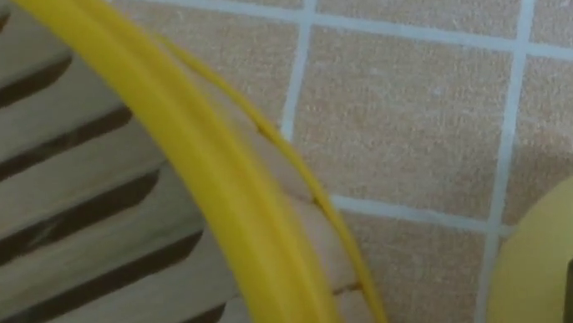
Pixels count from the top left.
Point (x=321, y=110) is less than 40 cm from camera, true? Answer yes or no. yes
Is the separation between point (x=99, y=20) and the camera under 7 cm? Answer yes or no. no
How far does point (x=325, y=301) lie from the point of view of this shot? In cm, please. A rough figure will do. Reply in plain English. That's 10 cm.
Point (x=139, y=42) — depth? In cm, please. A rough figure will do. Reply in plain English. The camera is 10 cm from point (x=139, y=42).
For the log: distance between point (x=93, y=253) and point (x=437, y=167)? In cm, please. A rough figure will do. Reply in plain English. It's about 7 cm.
